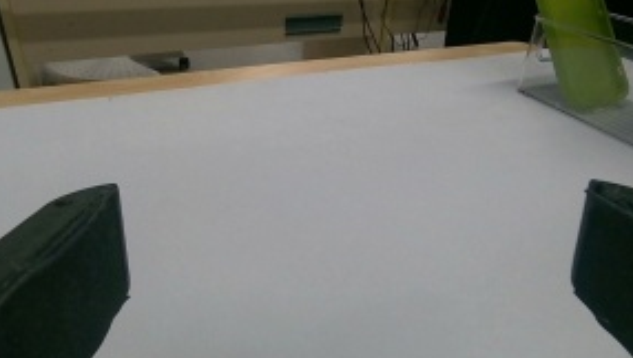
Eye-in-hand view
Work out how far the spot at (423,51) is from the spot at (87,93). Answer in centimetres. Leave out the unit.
41.1
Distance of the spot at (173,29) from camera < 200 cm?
Yes
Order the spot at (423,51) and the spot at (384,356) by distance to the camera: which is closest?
spot at (384,356)
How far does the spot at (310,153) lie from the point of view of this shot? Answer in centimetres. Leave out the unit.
34.3
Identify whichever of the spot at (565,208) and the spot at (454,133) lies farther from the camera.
spot at (454,133)
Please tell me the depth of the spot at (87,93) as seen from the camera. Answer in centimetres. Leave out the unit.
44.9
